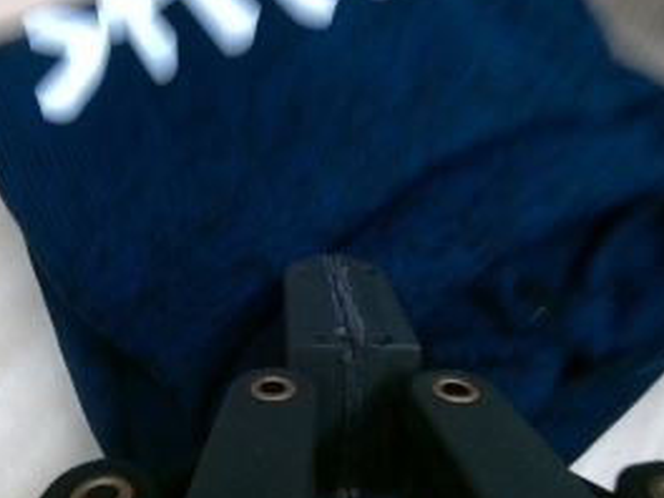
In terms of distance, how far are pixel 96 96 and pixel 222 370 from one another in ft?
0.251

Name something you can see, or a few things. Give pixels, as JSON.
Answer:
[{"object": "navy cloth", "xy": [403, 142]}]

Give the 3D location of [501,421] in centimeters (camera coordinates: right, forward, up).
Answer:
(2.0, 6.6, -2.1)

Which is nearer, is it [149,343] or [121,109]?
[149,343]

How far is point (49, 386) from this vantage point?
13.5 cm

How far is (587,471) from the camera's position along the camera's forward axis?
14.6 cm

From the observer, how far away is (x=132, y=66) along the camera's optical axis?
14.0 cm

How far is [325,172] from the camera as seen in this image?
0.461 feet

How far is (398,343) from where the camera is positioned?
8.1 cm

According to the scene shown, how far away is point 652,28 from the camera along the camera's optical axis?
251 millimetres

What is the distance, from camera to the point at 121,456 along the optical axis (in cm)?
10.3

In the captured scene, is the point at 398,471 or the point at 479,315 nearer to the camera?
the point at 398,471

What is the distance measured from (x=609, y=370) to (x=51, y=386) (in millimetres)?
143

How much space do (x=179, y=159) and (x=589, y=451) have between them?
5.25 inches

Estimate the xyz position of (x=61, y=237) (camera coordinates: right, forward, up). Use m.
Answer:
(-0.059, 0.113, 0.003)

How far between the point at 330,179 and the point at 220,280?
39mm

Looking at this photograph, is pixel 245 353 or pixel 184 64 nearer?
pixel 245 353

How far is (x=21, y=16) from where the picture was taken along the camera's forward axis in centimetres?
19.0
